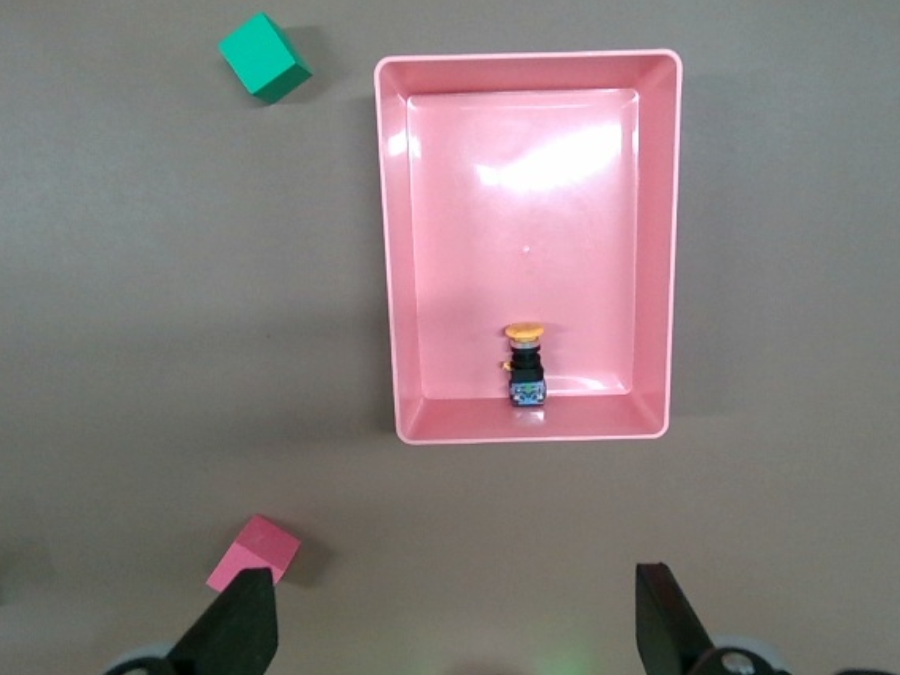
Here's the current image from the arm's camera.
If you listed the objects in the order a Hebrew reader scans a line, which comes last, the button @ (528, 366) or the green cube @ (263, 56)?
A. the button B. the green cube
Answer: B
Measured horizontally, which side edge of the photo is a longer distance from the green cube @ (263, 56): left or right?
A. left B. right
Answer: B
Which way, right or left in the camera's view, would the button @ (528, 366) move if kicked on the side turned away from the red cube @ (251, 553)?
A. left B. right
Answer: A
If objects in the photo were listed from top to bottom, which of the red cube @ (251, 553) or the button @ (528, 366) would come later?
A. the button B. the red cube
Answer: B
